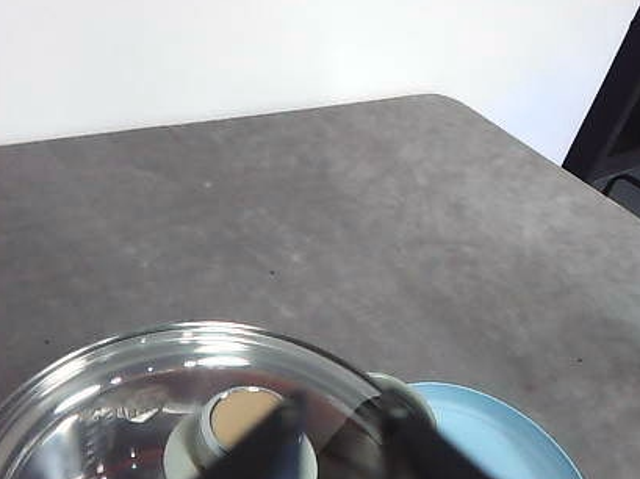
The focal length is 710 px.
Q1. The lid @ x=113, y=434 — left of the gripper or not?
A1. Yes

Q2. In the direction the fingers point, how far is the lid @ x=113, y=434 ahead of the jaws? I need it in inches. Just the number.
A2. 9.2

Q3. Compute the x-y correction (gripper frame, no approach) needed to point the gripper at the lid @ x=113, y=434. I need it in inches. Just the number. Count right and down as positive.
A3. (-5.2, 6.2)

